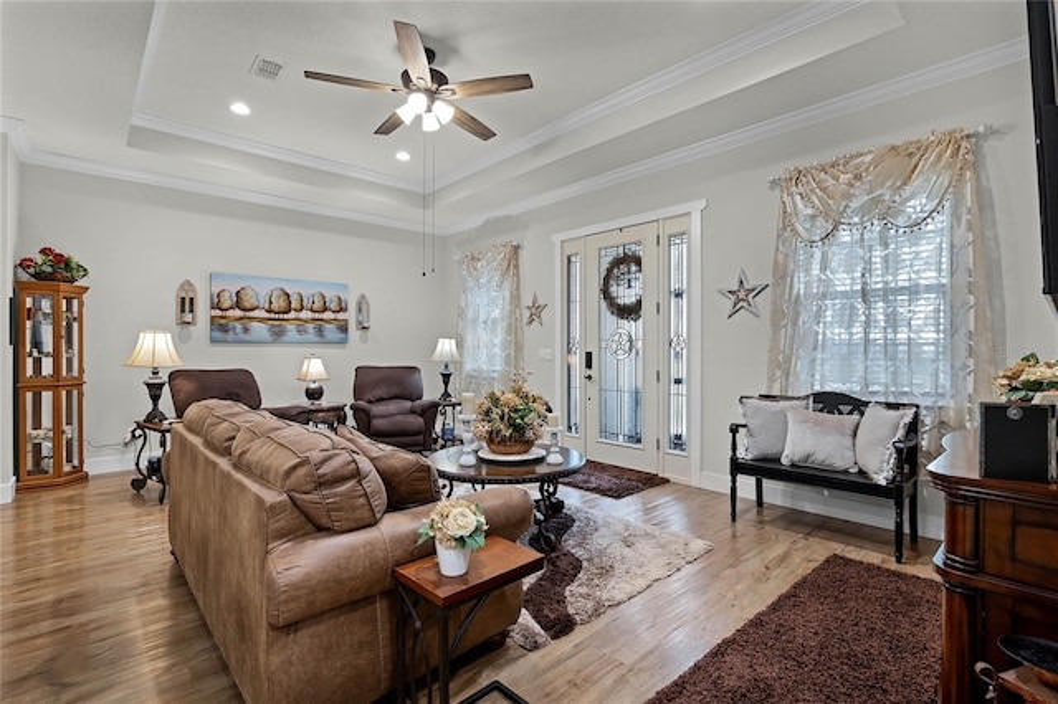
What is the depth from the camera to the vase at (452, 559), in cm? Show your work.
Edges: (435, 553), (471, 553)
Actual span parallel to the image plane ≈ 11.1 cm
Span in the image = 471 - 435 = 36 px
Focal length ≈ 520 px
Depth = focal length · actual span / span in the image = 520 · 11.1 / 36 = 160.3 cm
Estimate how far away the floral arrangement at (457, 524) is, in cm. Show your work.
Edges: (418, 529), (488, 528)
Actual span parallel to the image plane ≈ 21.6 cm
Span in the image = √((488 - 418)² + (529 - 528)²) = 70 px
Depth = focal length · actual span / span in the image = 520 · 21.6 / 70 = 160.5 cm
